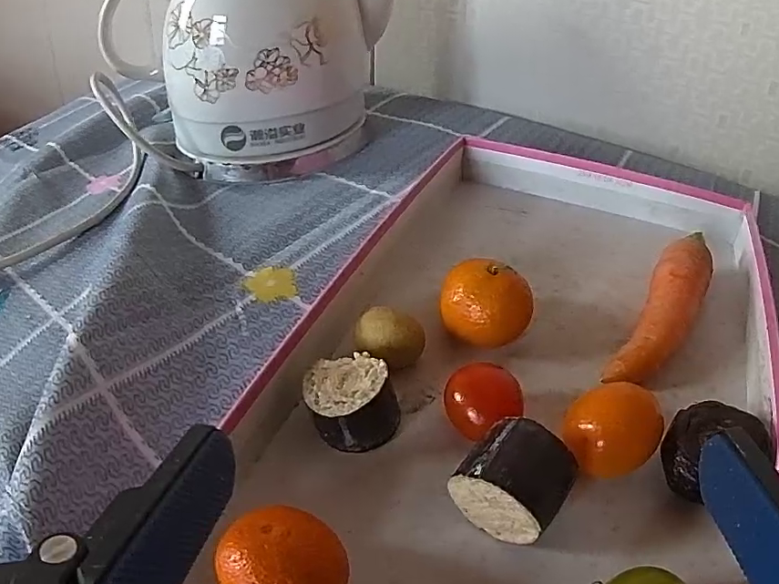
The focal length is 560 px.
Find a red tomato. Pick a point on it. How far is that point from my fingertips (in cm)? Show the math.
Where the fingertips would meet: pixel (465, 410), depth ≈ 13.1 cm
Red tomato: pixel (482, 400), depth ≈ 19.6 cm
Forward = object depth − fingertip depth = 19.6 − 13.1 = 6.5 cm
Right of the fingertips ≈ 0.6 cm
Down from the fingertips ≈ 1.4 cm
Distance = √(forward² + right² + down²) = √(6.5² + 0.6² + 1.4²) = 6.7 cm
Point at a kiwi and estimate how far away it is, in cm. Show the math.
Location: (389, 336)
Edges: (357, 319), (423, 354)
Size in pixels = √((423 − 357)² + (354 − 319)²) = 75 px
Actual size ≈ 3.0 cm
Distance from the camera = focal length × actual size / size in pixels = 560 × 3.0 / 75 = 22.4 cm
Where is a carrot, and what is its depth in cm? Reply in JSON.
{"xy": [662, 313], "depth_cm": 23.9}
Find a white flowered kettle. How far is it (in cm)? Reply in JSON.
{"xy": [266, 58], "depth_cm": 31.0}
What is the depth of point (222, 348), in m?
0.232
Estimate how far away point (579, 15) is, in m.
0.400
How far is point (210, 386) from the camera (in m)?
0.215
